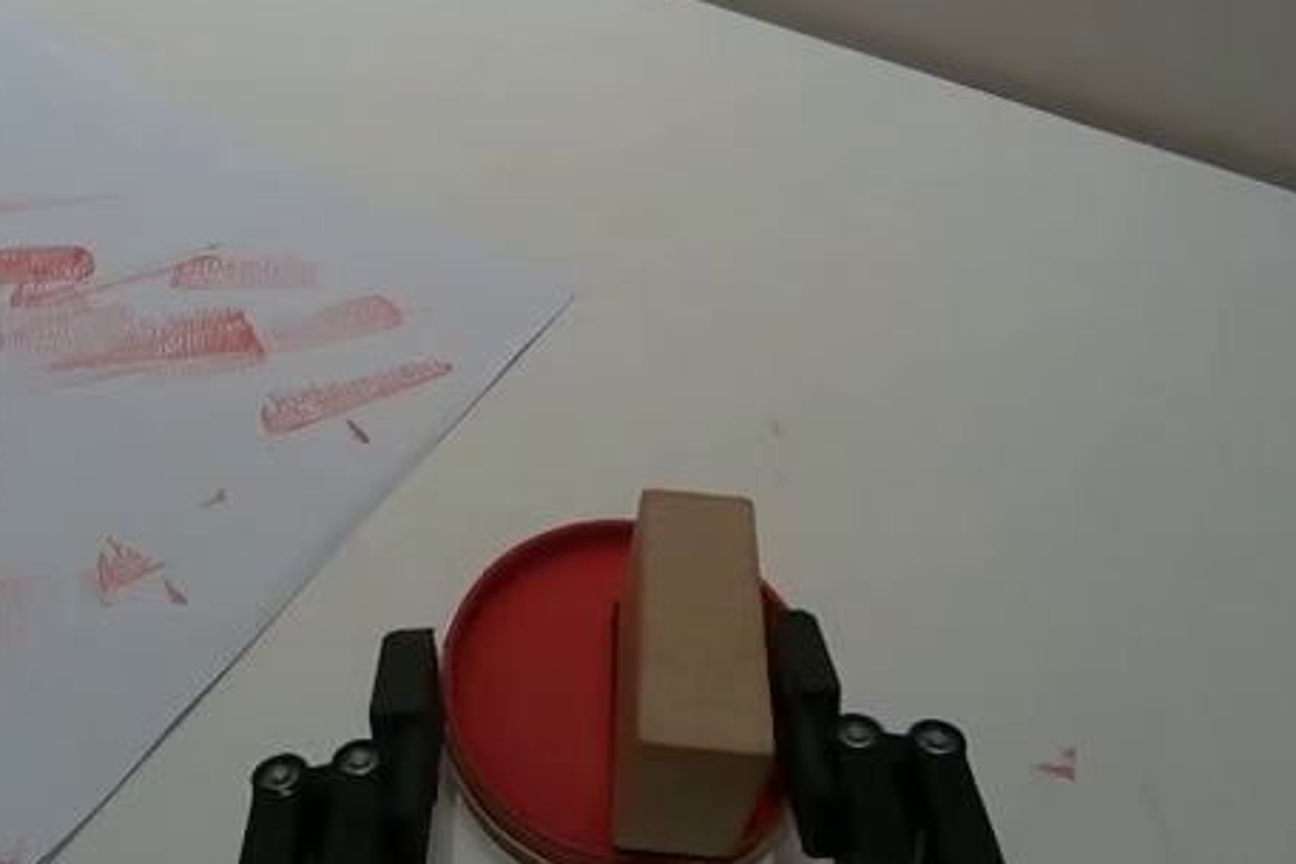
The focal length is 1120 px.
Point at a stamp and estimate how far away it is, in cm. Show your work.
Location: (689, 663)
Edges: (691, 856), (699, 493)
Size in pixels = √((699 − 691)² + (856 − 493)²) = 363 px
True size ≈ 5.3 cm
Depth = focal length × true size / size in pixels = 1120 × 5.3 / 363 = 16.4 cm
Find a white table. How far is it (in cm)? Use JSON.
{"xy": [1030, 322], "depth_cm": 28.1}
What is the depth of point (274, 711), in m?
0.189
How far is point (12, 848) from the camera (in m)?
0.169
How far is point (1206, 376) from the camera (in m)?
0.274
